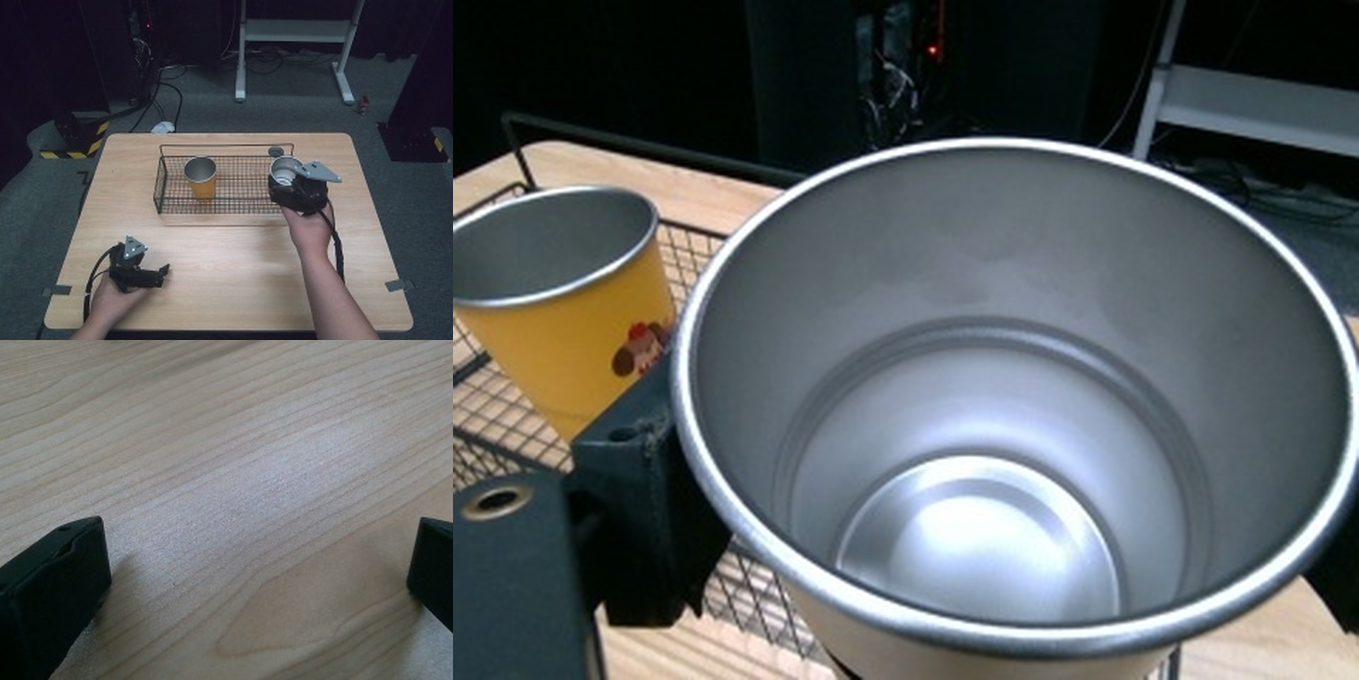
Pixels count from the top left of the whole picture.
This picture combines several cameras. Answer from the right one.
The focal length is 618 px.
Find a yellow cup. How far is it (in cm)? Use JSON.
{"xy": [562, 304], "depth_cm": 21.5}
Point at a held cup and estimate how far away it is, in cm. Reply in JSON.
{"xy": [1017, 426], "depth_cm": 12.4}
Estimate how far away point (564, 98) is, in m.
1.111
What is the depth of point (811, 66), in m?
1.409
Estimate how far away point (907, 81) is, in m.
1.733
